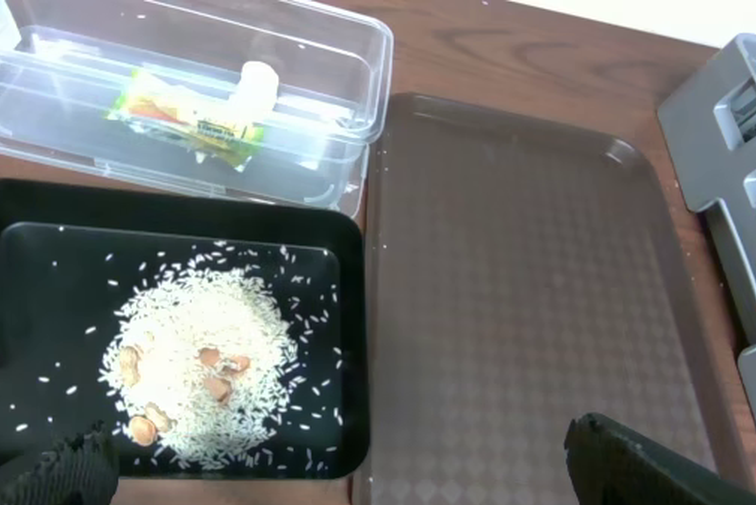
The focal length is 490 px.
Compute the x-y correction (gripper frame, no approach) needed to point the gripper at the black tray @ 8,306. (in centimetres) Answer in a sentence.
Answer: To center the black tray @ 8,306 on the tool axis, the gripper moves 22 cm to the left and 9 cm down.
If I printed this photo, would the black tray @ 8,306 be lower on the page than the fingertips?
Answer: No.
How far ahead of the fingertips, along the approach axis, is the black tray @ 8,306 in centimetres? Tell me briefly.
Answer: 21 cm in the pointing direction.
